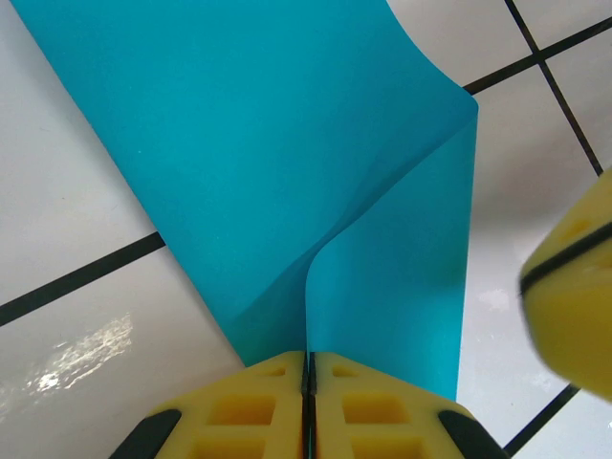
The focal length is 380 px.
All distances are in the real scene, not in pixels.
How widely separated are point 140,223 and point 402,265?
6.9 cm

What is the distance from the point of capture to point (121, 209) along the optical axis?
89 mm

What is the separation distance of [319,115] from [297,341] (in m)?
0.062

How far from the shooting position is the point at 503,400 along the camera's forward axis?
0.367 feet

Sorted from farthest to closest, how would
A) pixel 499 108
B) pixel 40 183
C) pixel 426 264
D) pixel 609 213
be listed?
pixel 499 108 → pixel 426 264 → pixel 40 183 → pixel 609 213

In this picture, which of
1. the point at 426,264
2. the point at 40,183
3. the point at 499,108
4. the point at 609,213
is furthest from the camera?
the point at 499,108

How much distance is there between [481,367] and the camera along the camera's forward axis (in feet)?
0.366

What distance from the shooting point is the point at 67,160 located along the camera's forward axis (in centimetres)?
8.8

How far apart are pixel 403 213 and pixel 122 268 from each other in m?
0.075

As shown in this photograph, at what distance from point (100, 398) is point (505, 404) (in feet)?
0.361

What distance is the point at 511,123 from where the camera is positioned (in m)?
0.129

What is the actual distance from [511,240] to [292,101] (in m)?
0.082

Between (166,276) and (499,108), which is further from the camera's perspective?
(499,108)

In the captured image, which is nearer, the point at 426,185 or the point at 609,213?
the point at 609,213

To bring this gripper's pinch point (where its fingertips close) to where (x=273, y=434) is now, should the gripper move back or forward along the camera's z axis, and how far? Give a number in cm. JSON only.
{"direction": "back", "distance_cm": 3.6}

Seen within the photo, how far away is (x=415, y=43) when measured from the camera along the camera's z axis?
122 millimetres

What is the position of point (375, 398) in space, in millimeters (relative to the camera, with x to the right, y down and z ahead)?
(13, 31, 70)

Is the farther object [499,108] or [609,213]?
[499,108]

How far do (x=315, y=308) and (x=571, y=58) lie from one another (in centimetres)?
13.8

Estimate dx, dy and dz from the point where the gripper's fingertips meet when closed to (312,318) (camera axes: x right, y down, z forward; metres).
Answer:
(0.001, -0.012, 0.003)

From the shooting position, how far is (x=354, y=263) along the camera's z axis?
0.102 meters

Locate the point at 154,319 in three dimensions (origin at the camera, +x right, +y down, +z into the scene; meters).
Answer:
(-0.035, 0.021, 0.088)

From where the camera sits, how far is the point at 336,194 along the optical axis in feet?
0.341

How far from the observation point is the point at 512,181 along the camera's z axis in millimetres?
125

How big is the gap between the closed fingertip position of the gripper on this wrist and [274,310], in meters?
0.017

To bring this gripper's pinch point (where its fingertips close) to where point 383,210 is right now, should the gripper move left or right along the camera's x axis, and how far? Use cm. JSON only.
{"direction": "right", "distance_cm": 2.1}

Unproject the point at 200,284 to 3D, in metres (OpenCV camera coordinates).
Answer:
(-0.025, 0.013, 0.091)
